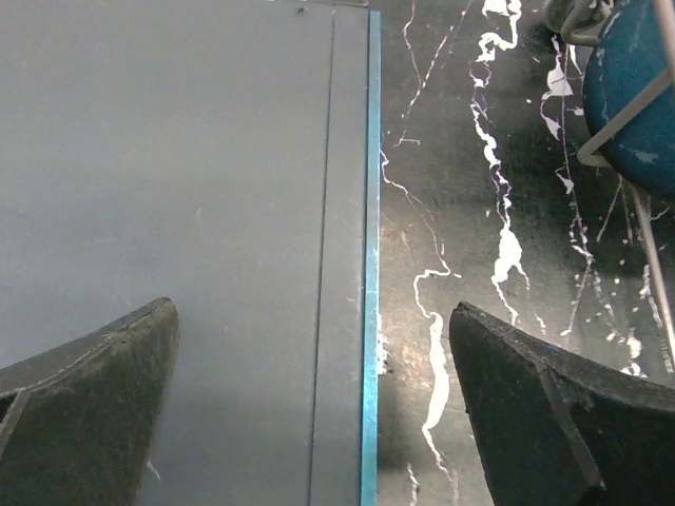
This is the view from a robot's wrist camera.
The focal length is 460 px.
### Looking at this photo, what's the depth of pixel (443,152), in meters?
roughly 0.232 meters

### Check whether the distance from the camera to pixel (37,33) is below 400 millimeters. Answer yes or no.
yes

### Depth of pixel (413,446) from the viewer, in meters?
roughly 0.184 meters

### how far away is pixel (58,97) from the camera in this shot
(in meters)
roughly 0.173 meters

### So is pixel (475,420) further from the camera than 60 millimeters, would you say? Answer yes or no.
yes

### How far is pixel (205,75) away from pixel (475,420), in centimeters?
roughly 15.9 centimeters

